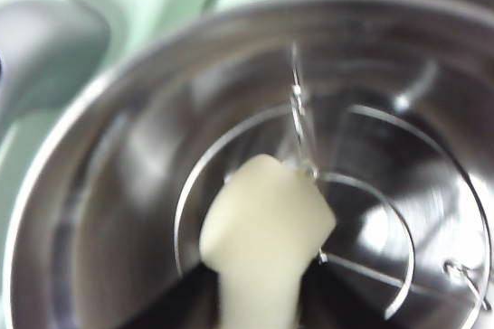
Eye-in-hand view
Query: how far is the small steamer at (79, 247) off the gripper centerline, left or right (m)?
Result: 0.05 meters left
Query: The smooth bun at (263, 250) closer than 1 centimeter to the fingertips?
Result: No
